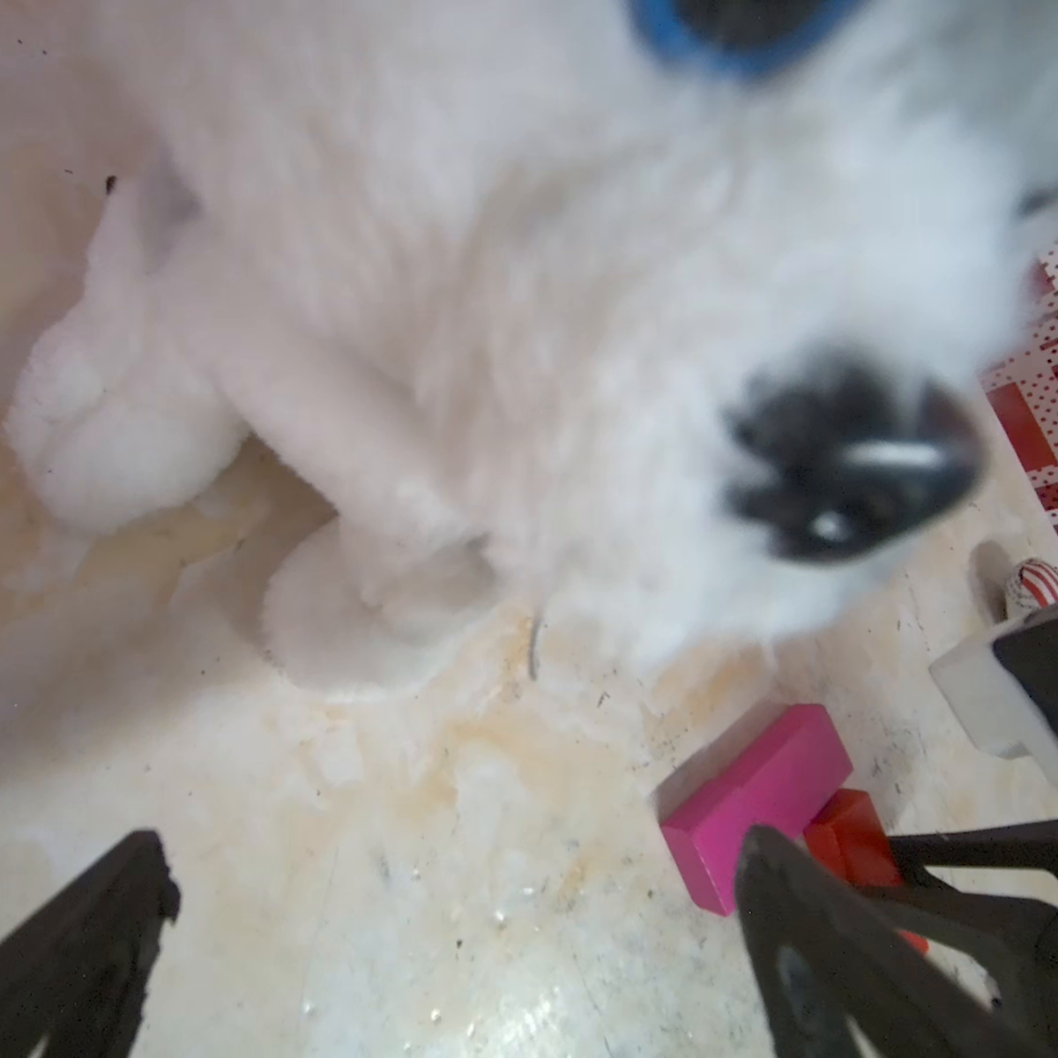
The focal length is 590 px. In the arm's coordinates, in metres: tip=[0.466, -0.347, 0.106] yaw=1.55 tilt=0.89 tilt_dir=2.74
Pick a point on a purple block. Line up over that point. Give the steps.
Purple block: at (788, 773)
Going straight down, the gripper lands at: (319, 809)
Offset right in the image ≈ 0.177 m
Offset up in the image ≈ 0.005 m
Image right, in the arm's axes = (cos(yaw), sin(yaw)) = (cos(1.55), sin(1.55)) = (0.021, 1.000)
Image up, in the arm's axes = (-sin(yaw), cos(yaw)) = (-1.000, 0.021)
Move = offset right · image right + offset up · image up = 0.177 · (0.021, 1.000) + 0.005 · (-1.000, 0.021) = (-0.001, 0.177) m
Goal = tip + move = (0.466, -0.347) + (-0.001, 0.177) = (0.465, -0.170) m
Distance to move = √((-0.001)² + 0.177²) = 0.177 m
Lined up already (within 0.02 m)? 0.177 ≥ 0.02, so no
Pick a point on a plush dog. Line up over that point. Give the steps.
Plush dog: at (589, 273)
Going straight down, the gripper lands at: (319, 809)
Offset right in the image ≈ -0.022 m, ignoring height (the point only appears right of the landing spot because of the viewpoint)
Offset up in the image ≈ 0.044 m
Image right, in the arm's axes = (cos(yaw), sin(yaw)) = (cos(1.55), sin(1.55)) = (0.021, 1.000)
Image up, in the arm's axes = (-sin(yaw), cos(yaw)) = (-1.000, 0.021)
Move = offset right · image right + offset up · image up = -0.022 · (0.021, 1.000) + 0.044 · (-1.000, 0.021) = (-0.044, -0.021) m
Goal = tip + move = (0.466, -0.347) + (-0.044, -0.021) = (0.422, -0.368) m
Distance to move = √((-0.044)² + (-0.021)²) = 0.049 m
Lined up already (within 0.02 m)? 0.049 ≥ 0.02, so no
